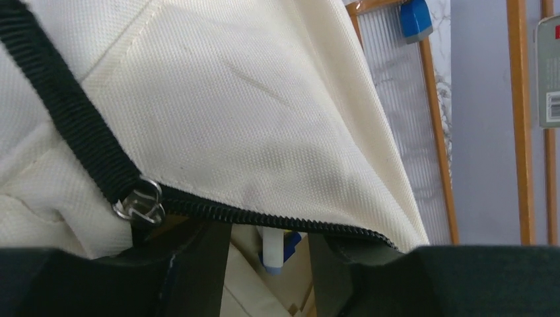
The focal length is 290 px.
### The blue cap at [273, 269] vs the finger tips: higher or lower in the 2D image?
lower

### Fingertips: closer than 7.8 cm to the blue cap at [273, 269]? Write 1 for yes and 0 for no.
1

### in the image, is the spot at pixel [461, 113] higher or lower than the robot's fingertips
higher

